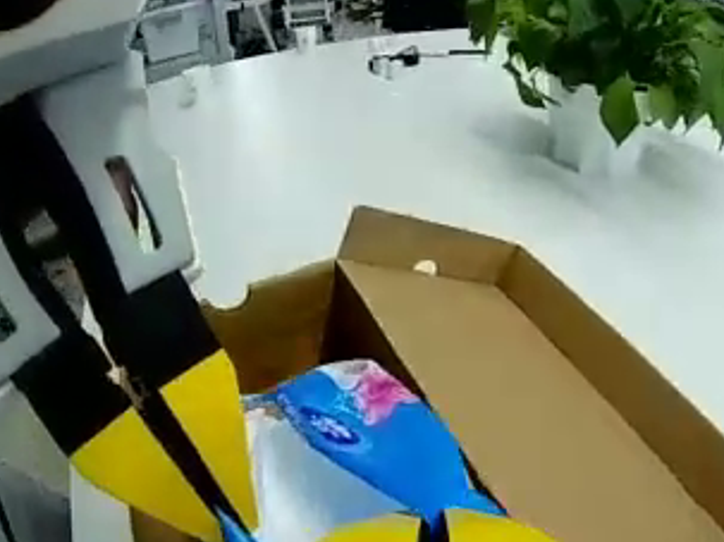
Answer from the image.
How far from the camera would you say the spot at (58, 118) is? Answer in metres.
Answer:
Looks like 0.107 metres.
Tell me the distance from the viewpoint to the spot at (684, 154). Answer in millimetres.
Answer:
664 millimetres from the camera.
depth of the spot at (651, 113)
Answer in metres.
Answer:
0.477 metres.
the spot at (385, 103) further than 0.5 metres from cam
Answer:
Yep
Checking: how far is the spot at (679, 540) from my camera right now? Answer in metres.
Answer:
That's 0.190 metres.
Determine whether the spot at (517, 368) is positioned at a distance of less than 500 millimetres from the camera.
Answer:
Yep
